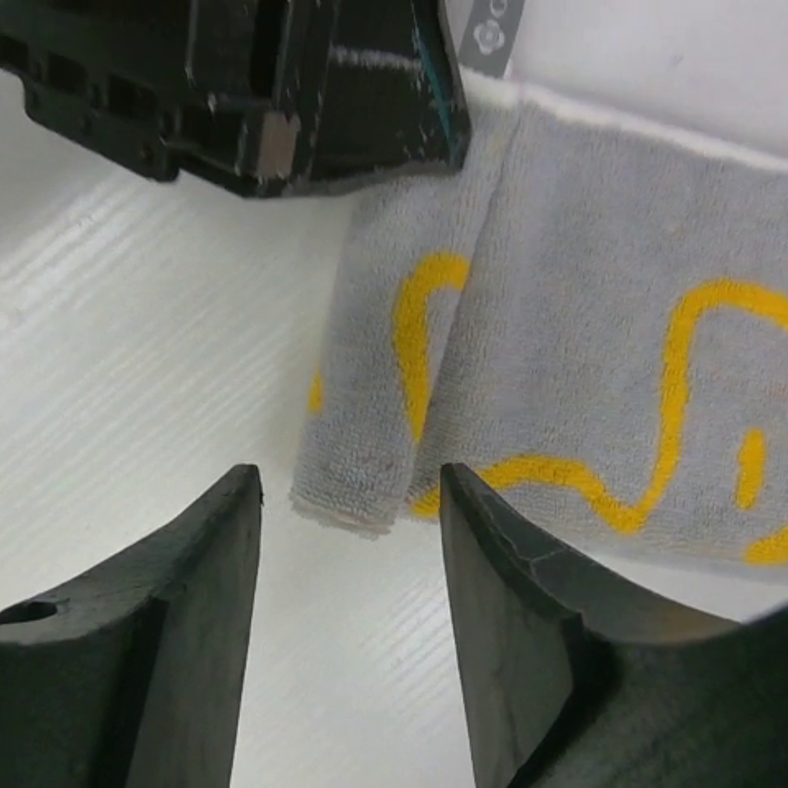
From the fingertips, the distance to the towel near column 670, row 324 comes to 4.7 in.
